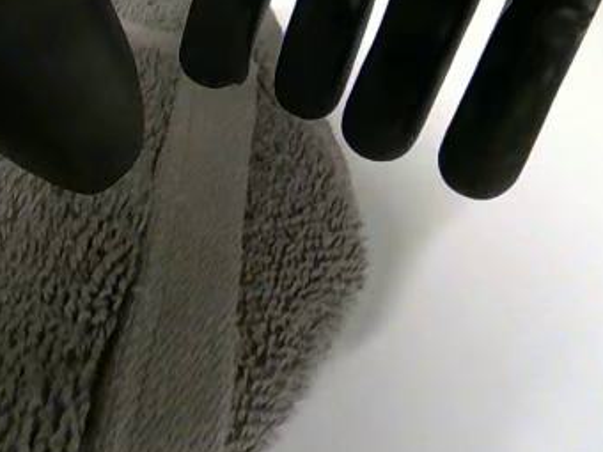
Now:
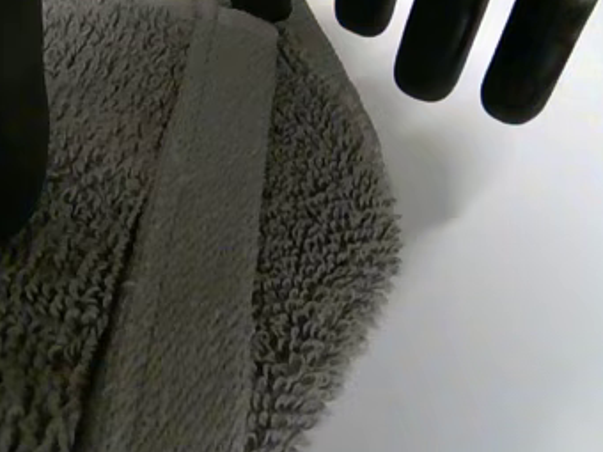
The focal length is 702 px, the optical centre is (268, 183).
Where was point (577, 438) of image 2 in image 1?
[540, 438]
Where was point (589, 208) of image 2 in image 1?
[557, 220]
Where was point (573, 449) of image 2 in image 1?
[536, 448]
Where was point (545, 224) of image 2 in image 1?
[515, 236]
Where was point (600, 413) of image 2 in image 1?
[562, 415]
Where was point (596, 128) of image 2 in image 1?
[566, 144]
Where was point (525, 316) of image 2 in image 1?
[494, 323]
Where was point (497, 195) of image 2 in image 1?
[470, 209]
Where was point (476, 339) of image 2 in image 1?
[446, 344]
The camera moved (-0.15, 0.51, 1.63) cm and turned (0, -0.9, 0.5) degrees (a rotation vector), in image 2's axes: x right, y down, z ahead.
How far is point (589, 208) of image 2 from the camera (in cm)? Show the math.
Match in image 1: (557, 220)
Lens distortion: small
Without the rotation = (557, 220) rotated by (0, 0.9, -0.5) degrees = (570, 218)
Parallax in x = 570 - 589 = -19 px
Pixels from centre = 570 - 268 = 302 px
Depth = (focal length · move right - pixels from centre · move ahead) / parallax = (702 · (-0.15) - 302 · 1.63) / (-19) = (-105.3 - 492.26) / (-19) = -597.56 / (-19) = 31.5 cm
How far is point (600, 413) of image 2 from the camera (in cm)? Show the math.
Match in image 1: (562, 415)
Lens distortion: small
Without the rotation = (562, 415) rotated by (0, 0.9, -0.5) degrees = (577, 414)
Parallax in x = 577 - 600 = -23 px
Pixels from centre = 577 - 268 = 309 px
Depth = (focal length · move right - pixels from centre · move ahead) / parallax = (702 · (-0.15) - 309 · 1.63) / (-23) = (-105.3 - 503.67) / (-23) = -608.97 / (-23) = 26.5 cm
